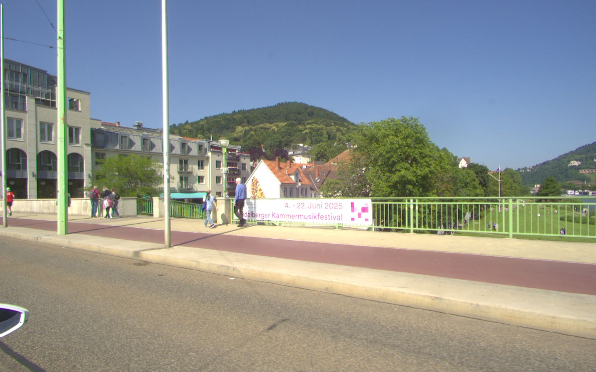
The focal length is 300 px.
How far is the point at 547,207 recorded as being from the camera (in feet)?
24.3

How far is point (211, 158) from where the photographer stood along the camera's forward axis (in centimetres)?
5484

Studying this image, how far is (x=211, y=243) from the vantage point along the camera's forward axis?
815 cm

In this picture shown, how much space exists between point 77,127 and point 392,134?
39.4 meters

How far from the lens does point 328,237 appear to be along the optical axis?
879cm

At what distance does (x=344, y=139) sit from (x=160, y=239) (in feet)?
93.2

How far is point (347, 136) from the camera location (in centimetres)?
3497

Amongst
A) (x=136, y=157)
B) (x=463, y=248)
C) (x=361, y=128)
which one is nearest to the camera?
(x=463, y=248)

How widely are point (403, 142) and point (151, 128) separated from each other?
55517 millimetres

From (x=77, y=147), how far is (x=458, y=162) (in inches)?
2177

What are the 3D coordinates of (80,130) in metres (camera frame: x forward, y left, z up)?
(40.16, 28.73, 7.83)

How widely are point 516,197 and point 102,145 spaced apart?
4862 cm

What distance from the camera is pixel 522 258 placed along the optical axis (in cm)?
585

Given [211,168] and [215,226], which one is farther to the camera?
[211,168]

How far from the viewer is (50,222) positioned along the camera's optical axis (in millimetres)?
15229

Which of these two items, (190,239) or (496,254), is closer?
(496,254)

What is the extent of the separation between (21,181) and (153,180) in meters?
16.9

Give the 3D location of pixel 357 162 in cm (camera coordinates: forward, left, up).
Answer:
(3779, -736, 352)

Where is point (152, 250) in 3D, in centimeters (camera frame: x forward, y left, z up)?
(754, 361, -139)

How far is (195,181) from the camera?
175 feet

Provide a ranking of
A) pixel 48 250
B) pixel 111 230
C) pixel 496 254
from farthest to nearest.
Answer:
pixel 111 230 > pixel 48 250 > pixel 496 254

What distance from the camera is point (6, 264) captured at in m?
6.92

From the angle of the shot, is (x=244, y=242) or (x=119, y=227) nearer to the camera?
(x=244, y=242)
